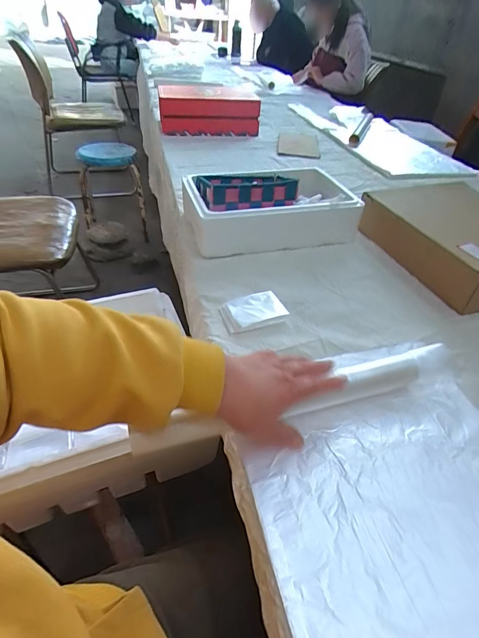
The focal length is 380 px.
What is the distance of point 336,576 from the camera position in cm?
33.6

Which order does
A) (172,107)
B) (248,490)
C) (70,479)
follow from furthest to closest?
(172,107)
(70,479)
(248,490)

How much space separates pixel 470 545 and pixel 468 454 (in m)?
0.099

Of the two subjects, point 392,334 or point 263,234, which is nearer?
point 392,334

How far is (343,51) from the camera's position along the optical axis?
171.0 cm

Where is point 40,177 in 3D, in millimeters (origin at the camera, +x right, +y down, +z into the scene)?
(-1104, -788, 2137)

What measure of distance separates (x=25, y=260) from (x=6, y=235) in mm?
127

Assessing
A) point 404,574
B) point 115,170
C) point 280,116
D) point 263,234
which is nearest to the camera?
point 404,574

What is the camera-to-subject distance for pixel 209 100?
1.149 meters

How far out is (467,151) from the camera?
1.735 meters

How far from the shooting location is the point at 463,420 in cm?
45.9

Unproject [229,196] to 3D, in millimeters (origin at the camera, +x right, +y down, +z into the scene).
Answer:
(-19, -225, 704)

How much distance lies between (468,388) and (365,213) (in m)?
0.390

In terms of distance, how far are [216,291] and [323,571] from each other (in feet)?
1.365

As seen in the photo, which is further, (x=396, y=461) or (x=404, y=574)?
(x=396, y=461)

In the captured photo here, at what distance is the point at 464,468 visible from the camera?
1.353ft

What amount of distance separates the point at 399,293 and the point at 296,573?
0.465 metres

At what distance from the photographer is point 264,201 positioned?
732mm

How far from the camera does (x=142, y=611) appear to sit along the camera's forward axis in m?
0.333

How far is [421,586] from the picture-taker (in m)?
0.332

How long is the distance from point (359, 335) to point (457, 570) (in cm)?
30.9

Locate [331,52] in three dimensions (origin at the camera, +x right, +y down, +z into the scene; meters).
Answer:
(0.418, -1.207, 1.739)

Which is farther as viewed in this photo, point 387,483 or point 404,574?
point 387,483
